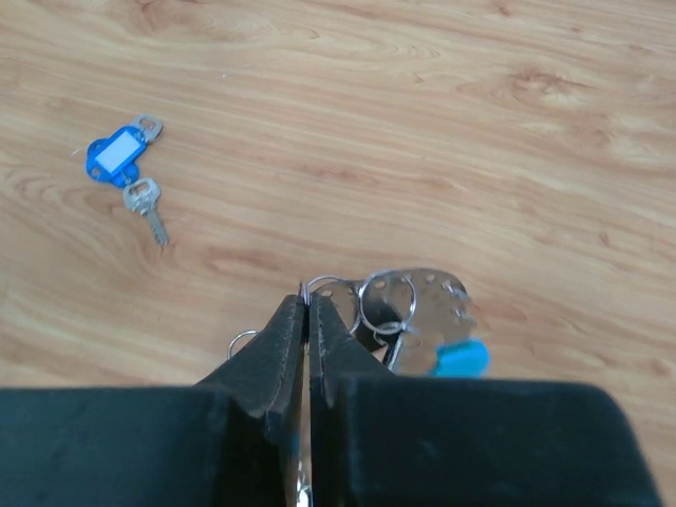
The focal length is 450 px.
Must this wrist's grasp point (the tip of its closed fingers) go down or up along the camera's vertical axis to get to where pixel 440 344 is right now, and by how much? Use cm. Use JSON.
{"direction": "down", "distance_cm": 3.9}

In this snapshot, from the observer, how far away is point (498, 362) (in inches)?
11.16

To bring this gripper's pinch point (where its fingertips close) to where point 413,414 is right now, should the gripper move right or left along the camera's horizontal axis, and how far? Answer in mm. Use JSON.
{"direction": "right", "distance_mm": 22}

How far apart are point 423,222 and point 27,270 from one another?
0.27 metres

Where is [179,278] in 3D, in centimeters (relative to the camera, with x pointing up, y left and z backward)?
(-1.7, 10.7, -29.6)

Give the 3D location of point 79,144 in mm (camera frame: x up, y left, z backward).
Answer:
(82, 194, -325)

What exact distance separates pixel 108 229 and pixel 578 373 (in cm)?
31.9

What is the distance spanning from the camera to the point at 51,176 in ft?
1.04

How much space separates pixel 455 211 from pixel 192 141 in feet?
0.64

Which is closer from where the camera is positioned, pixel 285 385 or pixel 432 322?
pixel 285 385

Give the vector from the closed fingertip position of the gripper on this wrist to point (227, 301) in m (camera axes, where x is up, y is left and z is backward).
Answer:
(-0.014, 0.056, -0.143)

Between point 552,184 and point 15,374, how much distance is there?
378mm

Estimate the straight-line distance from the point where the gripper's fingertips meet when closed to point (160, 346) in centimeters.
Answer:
17.1

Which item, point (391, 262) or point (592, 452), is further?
point (391, 262)

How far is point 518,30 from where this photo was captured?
0.36 m

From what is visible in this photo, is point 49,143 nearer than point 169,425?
No

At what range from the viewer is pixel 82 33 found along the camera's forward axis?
0.36 meters

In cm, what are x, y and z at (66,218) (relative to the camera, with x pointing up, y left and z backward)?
(2.5, 19.4, -30.8)

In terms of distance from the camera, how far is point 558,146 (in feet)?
1.08

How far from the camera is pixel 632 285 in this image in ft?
0.98

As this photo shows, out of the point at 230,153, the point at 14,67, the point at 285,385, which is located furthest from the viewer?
the point at 14,67

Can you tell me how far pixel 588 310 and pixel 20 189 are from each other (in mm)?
398

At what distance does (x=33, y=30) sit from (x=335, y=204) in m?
0.30

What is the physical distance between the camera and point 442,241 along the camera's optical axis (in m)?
0.31

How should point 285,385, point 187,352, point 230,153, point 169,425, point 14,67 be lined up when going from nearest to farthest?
point 169,425
point 285,385
point 187,352
point 230,153
point 14,67

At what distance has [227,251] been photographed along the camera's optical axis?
0.991ft

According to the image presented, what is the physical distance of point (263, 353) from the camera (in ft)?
0.31
